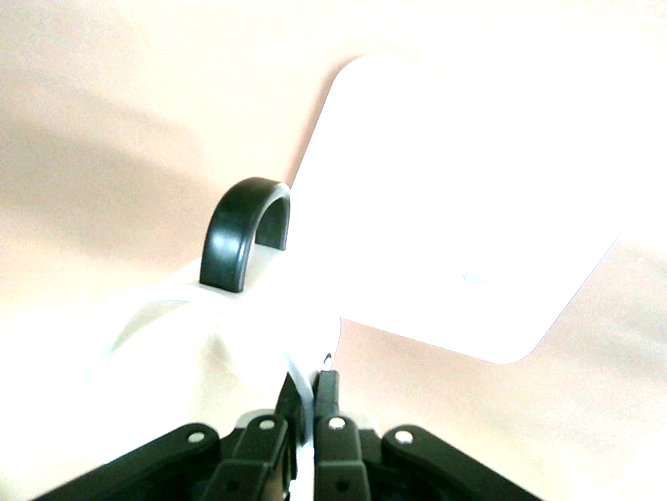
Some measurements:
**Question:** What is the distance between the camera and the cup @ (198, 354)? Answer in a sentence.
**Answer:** The camera sees the cup @ (198, 354) at a depth of 20.5 cm.

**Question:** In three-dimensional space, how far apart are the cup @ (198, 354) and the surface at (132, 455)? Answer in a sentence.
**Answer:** A string stretched from the cup @ (198, 354) to the surface at (132, 455) would measure 10.4 cm.

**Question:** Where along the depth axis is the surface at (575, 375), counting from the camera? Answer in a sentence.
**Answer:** From the viewpoint of this photo, the surface at (575, 375) is 47.3 cm away.

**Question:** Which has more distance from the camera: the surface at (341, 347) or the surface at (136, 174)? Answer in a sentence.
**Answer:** Of the surface at (136, 174) and the surface at (341, 347), the one farther from the camera is the surface at (341, 347).

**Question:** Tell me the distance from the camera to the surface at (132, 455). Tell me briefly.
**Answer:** The surface at (132, 455) sits 10.3 cm from the camera.

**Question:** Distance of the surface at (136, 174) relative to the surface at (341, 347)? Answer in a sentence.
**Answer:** The actual distance between the surface at (341, 347) and the surface at (136, 174) is close to 25.3 cm.

